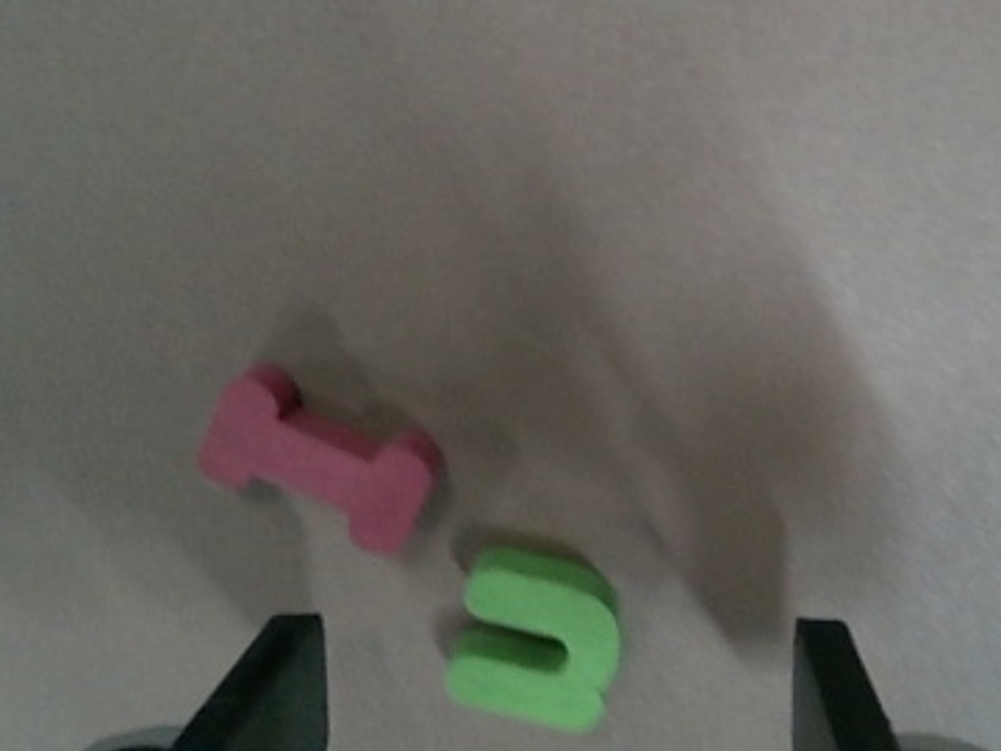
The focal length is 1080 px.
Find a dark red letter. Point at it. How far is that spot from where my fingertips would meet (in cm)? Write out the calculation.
Where the fingertips would meet: at (557, 700), depth ≈ 16.4 cm
Dark red letter: at (320, 458), depth ≈ 14.8 cm
Ahead = object depth − fingertip depth = 14.8 − 16.4 = -1.6 cm
Right of the fingertips ≈ -3.2 cm
Down from the fingertips ≈ -4.0 cm
Distance = √(ahead² + right² + down²) = √((-1.6)² + (-3.2)² + (-4.0)²) = 5.4 cm
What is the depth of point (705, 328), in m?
0.152
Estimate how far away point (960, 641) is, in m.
0.161
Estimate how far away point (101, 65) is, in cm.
14.5
